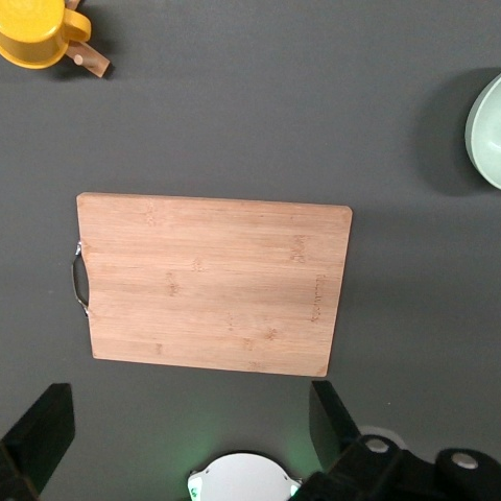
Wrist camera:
In which lateral direction, left or right, does the yellow cup at x=30, y=31 sit relative to the gripper?
left
To get the yellow cup at x=30, y=31 straight ahead of the gripper, up or down in its camera view?
up
Quick sanity check: is the wooden cutting board at x=205, y=282 closer than 0.7 meters to the end effector tips?
yep
Give the along-axis distance from the fingertip plane to the yellow cup at x=30, y=31.
0.202 meters
